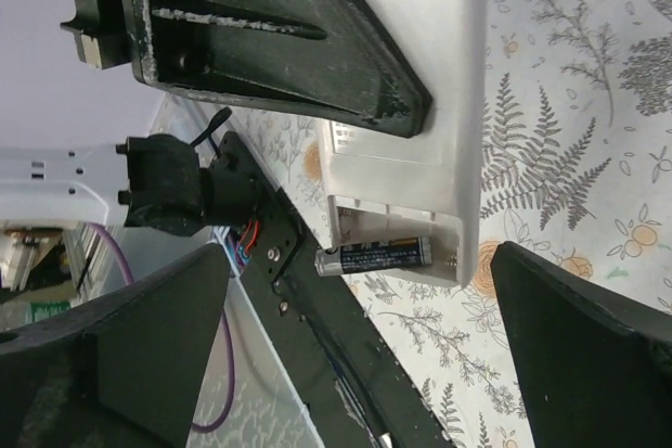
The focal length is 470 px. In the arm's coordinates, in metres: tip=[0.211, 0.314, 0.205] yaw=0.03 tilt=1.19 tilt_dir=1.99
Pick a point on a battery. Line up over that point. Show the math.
Battery: pixel (403, 253)
Spot straight below the gripper: (400, 252)
Gap right in the image ≈ 0.001 m
Gap up in the image ≈ -0.001 m
Image right, in the arm's axes = (cos(yaw), sin(yaw)) = (cos(0.03), sin(0.03)) = (1.000, 0.030)
Image up, in the arm's axes = (-sin(yaw), cos(yaw)) = (-0.030, 1.000)
Move = gap right × image right + gap up × image up = 0.001 × (1.000, 0.030) + (-0.001) × (-0.030, 1.000) = (0.001, -0.001) m
Target = tip + move = (0.211, 0.314) + (0.001, -0.001) = (0.212, 0.313) m
Length of the move = √(0.001² + (-0.001)²) = 0.001 m
Lined up before the move (within 0.02 m)? 0.001 < 0.02, so yes
